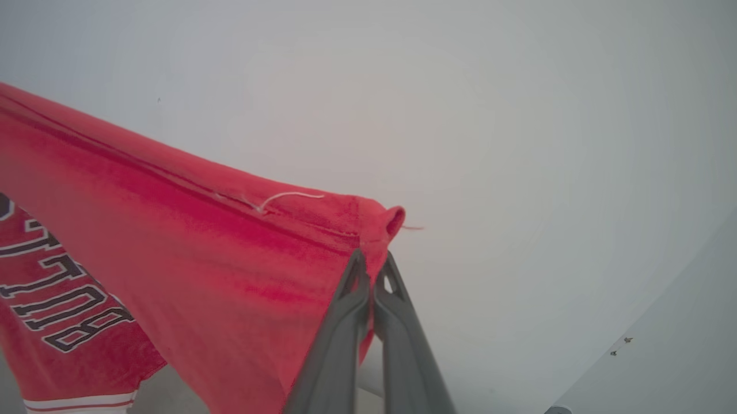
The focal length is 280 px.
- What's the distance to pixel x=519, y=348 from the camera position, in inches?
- 18.4 in from the camera.
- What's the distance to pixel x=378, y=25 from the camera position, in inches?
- 12.7 in from the camera.
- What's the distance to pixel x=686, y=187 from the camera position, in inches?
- 12.5 in from the camera.
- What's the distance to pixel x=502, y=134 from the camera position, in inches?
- 13.4 in from the camera.
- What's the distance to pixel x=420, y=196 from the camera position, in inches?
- 15.5 in from the camera.
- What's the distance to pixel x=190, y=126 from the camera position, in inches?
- 17.0 in from the camera.
